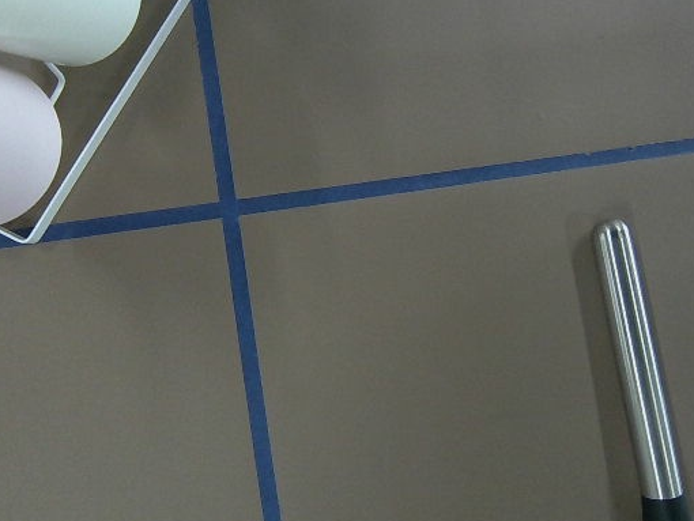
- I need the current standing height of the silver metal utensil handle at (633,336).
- 0.021 m
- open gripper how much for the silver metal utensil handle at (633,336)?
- 0.025 m
